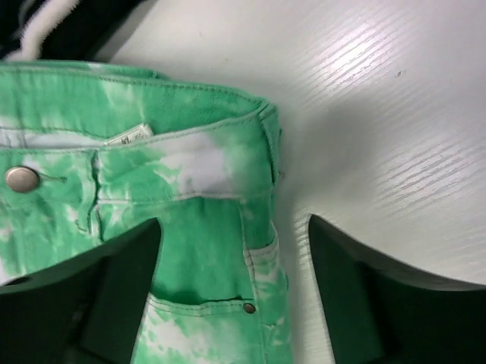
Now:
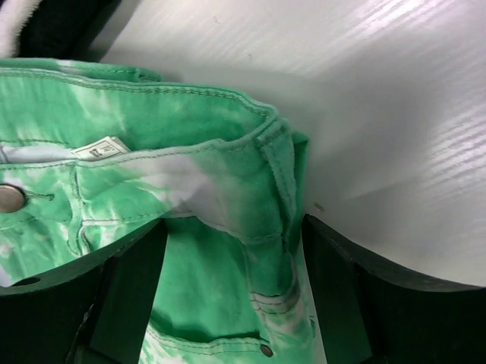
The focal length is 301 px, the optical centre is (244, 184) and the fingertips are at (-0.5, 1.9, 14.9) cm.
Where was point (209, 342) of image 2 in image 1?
[199, 304]
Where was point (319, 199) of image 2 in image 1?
[282, 168]
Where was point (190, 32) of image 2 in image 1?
[180, 43]
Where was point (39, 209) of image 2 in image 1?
[49, 192]
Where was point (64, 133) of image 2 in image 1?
[85, 123]
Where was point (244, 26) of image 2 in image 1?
[223, 39]
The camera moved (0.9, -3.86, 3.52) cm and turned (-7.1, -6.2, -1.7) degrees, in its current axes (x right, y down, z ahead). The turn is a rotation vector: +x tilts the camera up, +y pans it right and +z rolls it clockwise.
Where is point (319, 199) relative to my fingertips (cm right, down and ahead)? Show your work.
In image 1: (282, 168)
Lens distortion: small
With the camera's turn undone = (282, 168) rotated by (7.1, 6.2, 1.7) degrees = (318, 131)
Parallax in y = 131 - 199 = -68 px
Pixels from centre = 131 - 184 = -53 px
Depth = (focal length * move down - pixels from centre * move ahead) / parallax = (301 * (-3.86) - (-53) * 3.52) / (-68) = (-1161.86 - (-186.56)) / (-68) = -975.3 / (-68) = 14.3 cm
Right of the camera = (x - centre x) * depth / focal length = (319 - 244) * 14.3 / 301 = 3.6 cm
Down from the camera = (y - centre y) * depth / focal length = (199 - 184) * 14.3 / 301 = 0.7 cm
Offset = (right, down, depth) - fingertips = (3.6, 0.7, 14.3) - (-0.5, 1.9, 14.9) = (4.1, -1.2, -0.6) cm
Between the fingers? maybe
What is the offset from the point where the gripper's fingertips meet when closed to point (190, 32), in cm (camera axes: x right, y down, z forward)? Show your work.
In image 1: (180, 43)
Lens distortion: small
With the camera's turn undone = (180, 43) rotated by (7.1, 6.2, 1.7) degrees = (215, -4)
Parallax in y = -4 - 32 = -36 px
Pixels from centre = -4 - 184 = -188 px
Depth = (focal length * move down - pixels from centre * move ahead) / parallax = (301 * (-3.86) - (-188) * 3.52) / (-36) = (-1161.86 - (-661.76)) / (-36) = -500.1 / (-36) = 13.9 cm
Right of the camera = (x - centre x) * depth / focal length = (190 - 244) * 13.9 / 301 = -2.5 cm
Down from the camera = (y - centre y) * depth / focal length = (32 - 184) * 13.9 / 301 = -7.0 cm
Offset = (right, down, depth) - fingertips = (-2.5, -7.0, 13.9) - (-0.5, 1.9, 14.9) = (-2.0, -8.9, -1.0) cm
Between the fingers? no
